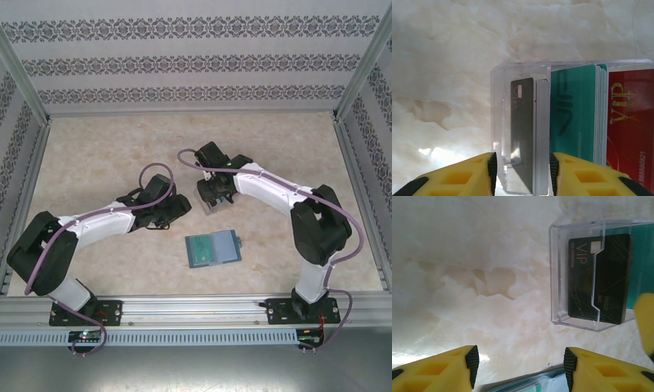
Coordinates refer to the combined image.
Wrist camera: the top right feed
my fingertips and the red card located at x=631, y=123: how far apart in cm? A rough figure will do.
8
